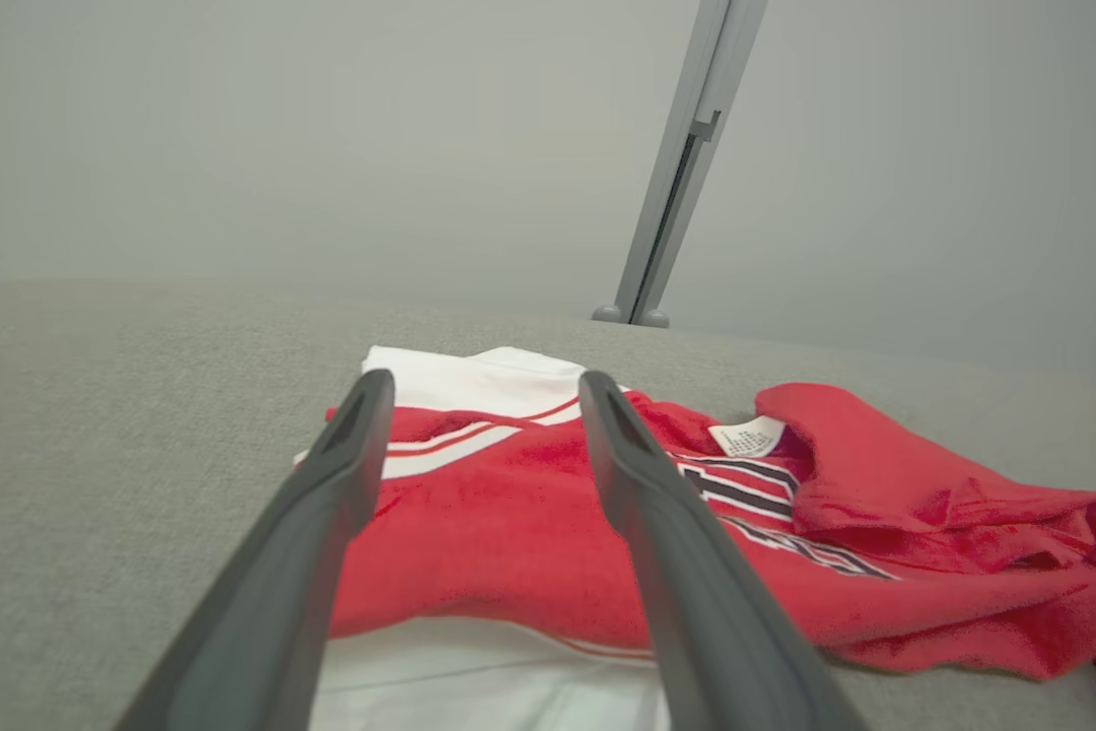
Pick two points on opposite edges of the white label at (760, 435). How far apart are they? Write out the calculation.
True size: about 3.1 cm
Edge pixels: (720, 445), (783, 431)
Size in pixels = sqrt((783 - 720)^2 + (445 - 431)^2) = 65 px
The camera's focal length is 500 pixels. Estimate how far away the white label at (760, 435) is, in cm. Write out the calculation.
Distance from the camera = focal length * true size / size in pixels = 500 * 3.1 / 65 = 23.8 cm
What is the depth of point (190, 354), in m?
0.288
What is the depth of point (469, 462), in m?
0.174
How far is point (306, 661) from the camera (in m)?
0.063
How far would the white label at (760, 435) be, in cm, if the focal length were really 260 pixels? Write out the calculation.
Distance from the camera = focal length * true size / size in pixels = 260 * 3.1 / 65 = 12.4 cm
